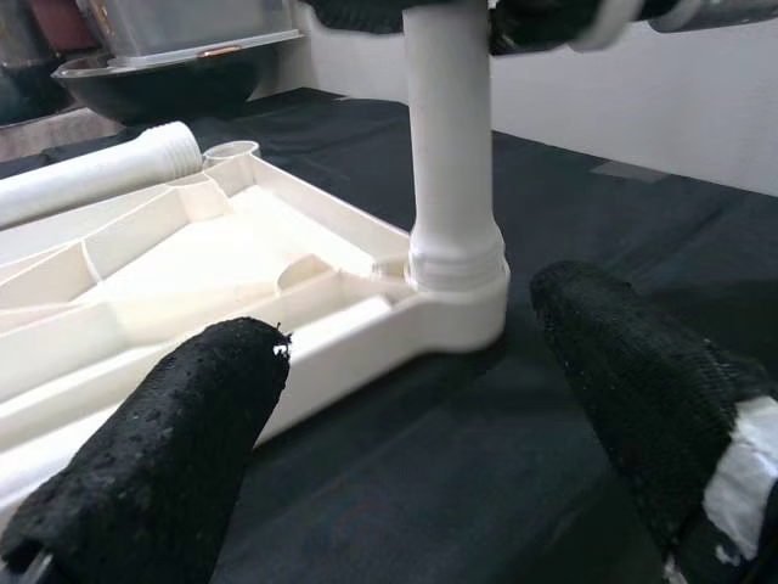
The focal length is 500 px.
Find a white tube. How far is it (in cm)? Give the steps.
Pixel: (457, 248)
Edges: (413, 147), (492, 145)
Apparent span = √((492 − 413)² + (147 − 145)²) = 79 px
True span ≈ 3.2 cm
Distance = focal length × true span / apparent span = 500 × 3.2 / 79 = 20.3 cm
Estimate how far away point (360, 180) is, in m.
0.427
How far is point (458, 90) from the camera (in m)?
0.179
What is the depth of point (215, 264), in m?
0.318
